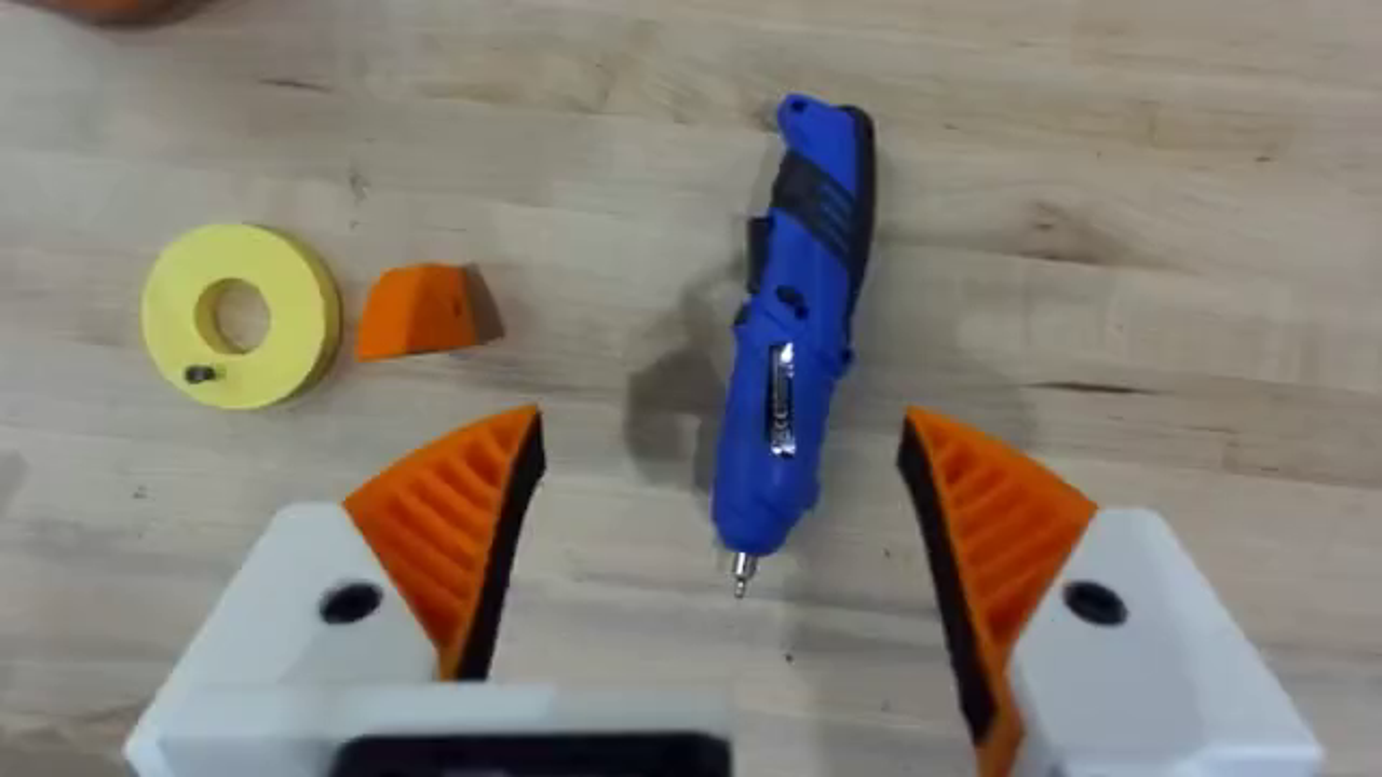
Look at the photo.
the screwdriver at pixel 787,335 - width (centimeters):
5.5
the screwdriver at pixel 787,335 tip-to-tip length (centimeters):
22.4
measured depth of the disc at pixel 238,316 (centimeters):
39.2
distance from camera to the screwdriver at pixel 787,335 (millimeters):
347
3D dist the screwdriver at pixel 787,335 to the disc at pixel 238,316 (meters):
0.271
